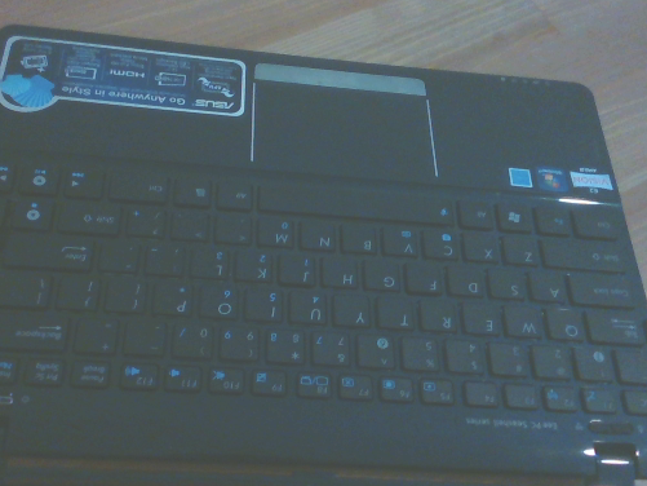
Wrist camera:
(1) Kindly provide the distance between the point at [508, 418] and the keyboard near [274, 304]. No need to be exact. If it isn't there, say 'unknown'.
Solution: about 104 mm
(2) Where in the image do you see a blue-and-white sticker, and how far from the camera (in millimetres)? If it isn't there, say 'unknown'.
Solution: [119, 75], 362 mm
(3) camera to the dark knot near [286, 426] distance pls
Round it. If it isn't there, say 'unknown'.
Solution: unknown
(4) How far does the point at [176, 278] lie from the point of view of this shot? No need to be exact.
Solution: about 320 mm
